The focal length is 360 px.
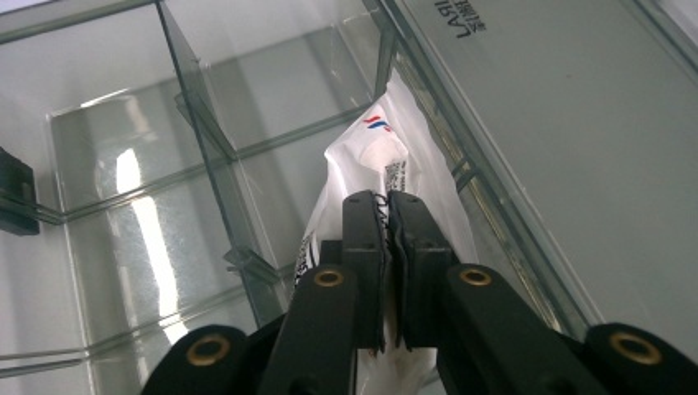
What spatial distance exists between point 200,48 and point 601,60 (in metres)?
0.17

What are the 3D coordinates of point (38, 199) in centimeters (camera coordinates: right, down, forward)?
(-11.3, 0.1, 12.9)

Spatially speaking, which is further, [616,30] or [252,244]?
[616,30]

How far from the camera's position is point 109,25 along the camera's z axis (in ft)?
0.52

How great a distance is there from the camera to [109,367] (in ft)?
0.37

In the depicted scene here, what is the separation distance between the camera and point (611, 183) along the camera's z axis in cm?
13.4

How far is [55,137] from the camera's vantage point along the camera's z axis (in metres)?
0.14

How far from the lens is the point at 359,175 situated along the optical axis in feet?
0.31

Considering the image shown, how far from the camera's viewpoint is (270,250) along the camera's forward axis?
12.4 centimetres

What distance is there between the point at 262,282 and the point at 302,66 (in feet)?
0.29

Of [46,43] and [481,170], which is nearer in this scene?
[481,170]

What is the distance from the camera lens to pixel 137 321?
0.12 m

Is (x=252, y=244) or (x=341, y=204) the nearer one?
(x=341, y=204)

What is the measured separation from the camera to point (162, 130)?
0.14 metres

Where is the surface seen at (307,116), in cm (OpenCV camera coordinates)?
(-1.6, -3.2, 14.2)

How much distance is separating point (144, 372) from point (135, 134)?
8.7 centimetres

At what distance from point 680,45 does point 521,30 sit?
0.07 m
